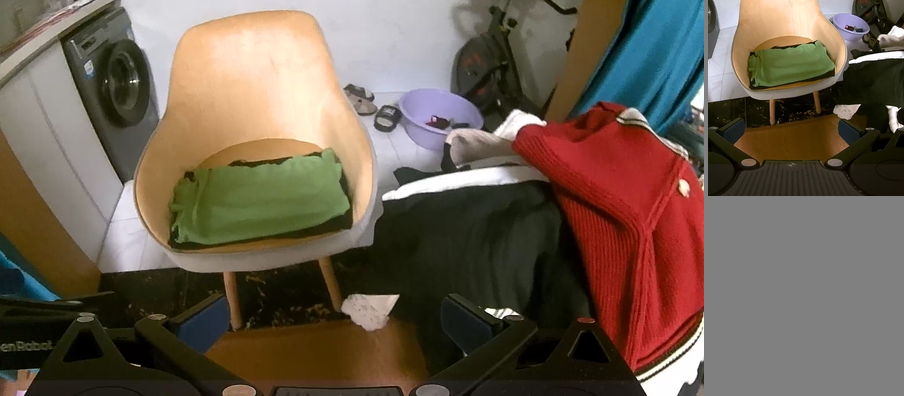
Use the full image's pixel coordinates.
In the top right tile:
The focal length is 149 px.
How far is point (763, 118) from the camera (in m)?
1.037
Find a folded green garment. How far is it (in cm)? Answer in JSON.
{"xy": [790, 64], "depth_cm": 71.6}
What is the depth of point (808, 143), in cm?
90.9
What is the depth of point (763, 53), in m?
0.771
